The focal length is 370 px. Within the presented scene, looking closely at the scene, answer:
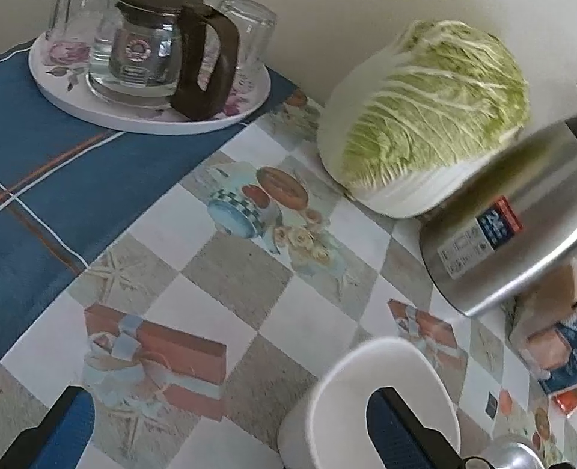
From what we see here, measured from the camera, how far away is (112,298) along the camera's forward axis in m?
0.21

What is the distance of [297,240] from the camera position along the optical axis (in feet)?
1.01

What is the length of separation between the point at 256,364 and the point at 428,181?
210 millimetres

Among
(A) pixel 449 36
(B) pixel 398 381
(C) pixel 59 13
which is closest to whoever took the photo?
(B) pixel 398 381

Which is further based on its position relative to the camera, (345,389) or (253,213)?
(253,213)

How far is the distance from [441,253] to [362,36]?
10.67 inches

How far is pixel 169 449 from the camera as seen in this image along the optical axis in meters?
0.17

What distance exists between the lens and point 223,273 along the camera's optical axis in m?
0.26

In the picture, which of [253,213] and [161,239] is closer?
[161,239]

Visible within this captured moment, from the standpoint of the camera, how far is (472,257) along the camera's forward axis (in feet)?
1.10

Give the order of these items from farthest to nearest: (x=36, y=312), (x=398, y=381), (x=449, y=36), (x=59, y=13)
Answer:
(x=59, y=13) > (x=449, y=36) > (x=398, y=381) > (x=36, y=312)

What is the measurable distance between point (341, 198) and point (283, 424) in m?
0.23

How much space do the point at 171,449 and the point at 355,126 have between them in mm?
273

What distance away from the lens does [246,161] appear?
0.33m

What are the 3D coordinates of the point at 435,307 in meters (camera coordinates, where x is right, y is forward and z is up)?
(0.152, 0.351, -0.069)

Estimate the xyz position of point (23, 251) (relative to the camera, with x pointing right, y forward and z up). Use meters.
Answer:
(-0.172, 0.196, -0.005)

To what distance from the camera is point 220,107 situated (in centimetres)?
32.1

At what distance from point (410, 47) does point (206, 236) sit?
22.7 centimetres

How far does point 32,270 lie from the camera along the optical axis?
192 mm

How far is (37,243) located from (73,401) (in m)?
0.17

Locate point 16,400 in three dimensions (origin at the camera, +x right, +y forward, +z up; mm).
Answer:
(-148, 146, -88)

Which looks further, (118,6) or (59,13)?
(59,13)

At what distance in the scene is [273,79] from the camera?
1.501 ft
